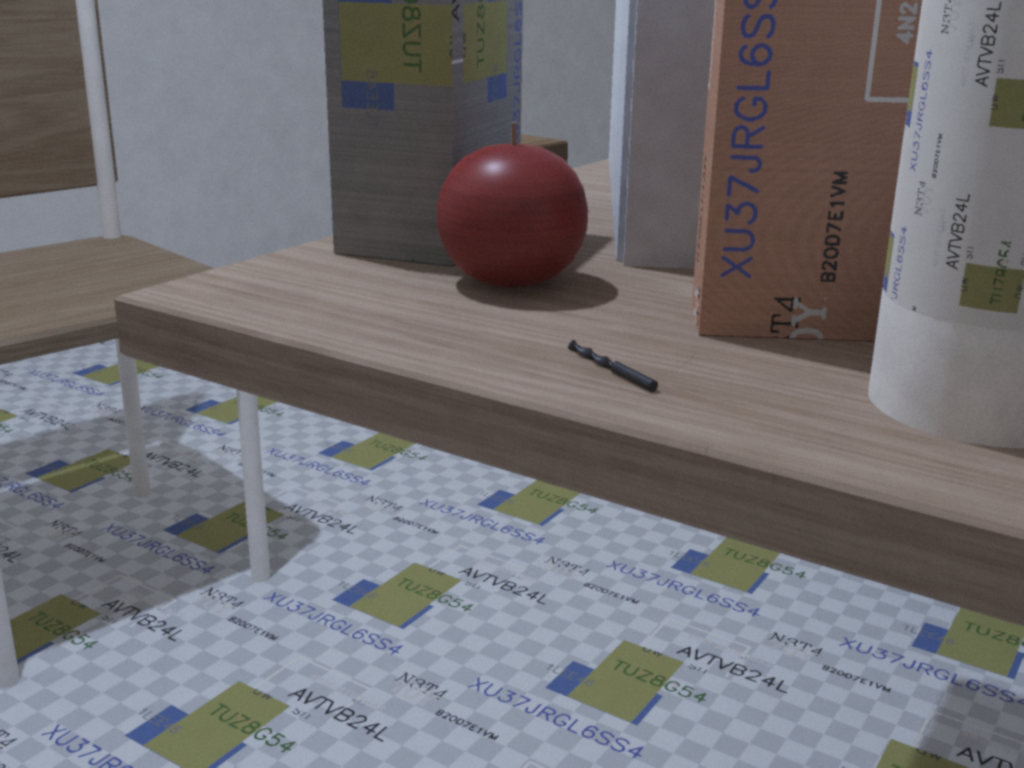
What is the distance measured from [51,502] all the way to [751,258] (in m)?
1.730

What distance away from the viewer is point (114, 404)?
2331 mm

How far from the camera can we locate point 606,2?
3.869 metres

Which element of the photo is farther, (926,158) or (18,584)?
(18,584)

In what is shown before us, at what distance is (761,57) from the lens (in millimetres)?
427

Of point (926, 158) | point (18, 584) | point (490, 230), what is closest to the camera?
point (926, 158)

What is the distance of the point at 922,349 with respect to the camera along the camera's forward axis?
1.217ft

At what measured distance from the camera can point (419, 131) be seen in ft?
1.792

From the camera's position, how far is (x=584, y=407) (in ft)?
1.290

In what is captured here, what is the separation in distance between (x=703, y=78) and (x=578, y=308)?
133 millimetres

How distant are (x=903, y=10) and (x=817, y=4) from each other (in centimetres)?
3.2

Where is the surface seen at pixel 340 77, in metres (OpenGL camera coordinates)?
(-0.085, 0.152, -0.551)

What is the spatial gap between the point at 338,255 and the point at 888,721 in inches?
43.52

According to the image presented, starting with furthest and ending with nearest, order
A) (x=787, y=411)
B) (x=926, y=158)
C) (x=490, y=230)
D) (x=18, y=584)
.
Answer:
1. (x=18, y=584)
2. (x=490, y=230)
3. (x=787, y=411)
4. (x=926, y=158)

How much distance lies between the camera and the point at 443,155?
0.546 metres

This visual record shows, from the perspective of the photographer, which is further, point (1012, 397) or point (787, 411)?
point (787, 411)

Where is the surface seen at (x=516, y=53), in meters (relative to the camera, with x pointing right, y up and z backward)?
(0.002, 0.181, -0.610)

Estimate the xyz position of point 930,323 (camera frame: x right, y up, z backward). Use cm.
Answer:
(13.8, 2.0, -36.6)

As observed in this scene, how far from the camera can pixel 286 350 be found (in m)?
0.458

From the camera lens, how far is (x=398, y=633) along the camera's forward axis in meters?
1.563

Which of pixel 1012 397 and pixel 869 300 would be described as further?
pixel 869 300

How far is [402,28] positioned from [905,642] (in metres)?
1.306

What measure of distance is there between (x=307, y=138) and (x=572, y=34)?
1.120 metres
